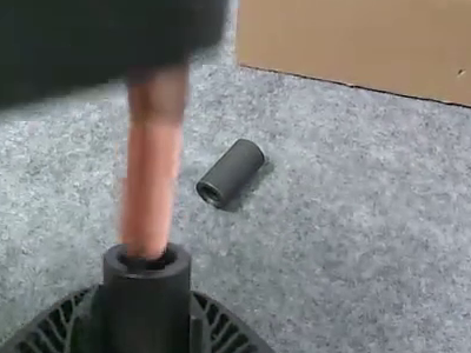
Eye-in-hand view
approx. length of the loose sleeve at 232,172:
3.8 cm
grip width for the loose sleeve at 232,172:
1.9 cm
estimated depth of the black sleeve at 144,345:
11.0 cm
